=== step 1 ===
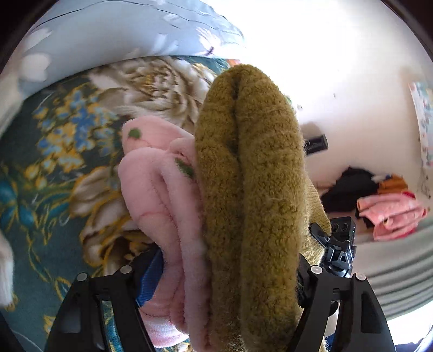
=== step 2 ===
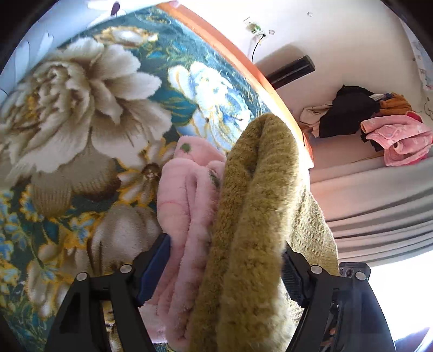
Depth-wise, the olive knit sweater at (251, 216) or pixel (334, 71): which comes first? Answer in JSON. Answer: {"result": "olive knit sweater at (251, 216)"}
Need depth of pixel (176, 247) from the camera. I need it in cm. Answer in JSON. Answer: {"result_cm": 10}
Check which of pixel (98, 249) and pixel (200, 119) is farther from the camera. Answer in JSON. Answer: {"result": "pixel (200, 119)"}
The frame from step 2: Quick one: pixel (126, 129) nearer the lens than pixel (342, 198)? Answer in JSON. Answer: {"result": true}
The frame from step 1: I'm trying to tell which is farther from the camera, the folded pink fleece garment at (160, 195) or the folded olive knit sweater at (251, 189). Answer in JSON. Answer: {"result": "folded pink fleece garment"}
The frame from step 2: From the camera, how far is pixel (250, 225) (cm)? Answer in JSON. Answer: {"result_cm": 9}
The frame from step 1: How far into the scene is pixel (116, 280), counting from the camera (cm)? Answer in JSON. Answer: {"result_cm": 6}
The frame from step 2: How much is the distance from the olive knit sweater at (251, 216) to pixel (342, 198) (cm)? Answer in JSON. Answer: {"result_cm": 119}
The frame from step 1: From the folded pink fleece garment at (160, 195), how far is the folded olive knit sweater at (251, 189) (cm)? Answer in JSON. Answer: {"result_cm": 6}
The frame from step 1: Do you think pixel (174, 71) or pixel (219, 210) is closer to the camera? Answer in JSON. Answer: {"result": "pixel (219, 210)"}
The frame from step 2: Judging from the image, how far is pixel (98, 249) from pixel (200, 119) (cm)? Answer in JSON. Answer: {"result_cm": 23}
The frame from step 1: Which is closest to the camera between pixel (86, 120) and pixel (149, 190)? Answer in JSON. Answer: {"result": "pixel (149, 190)"}
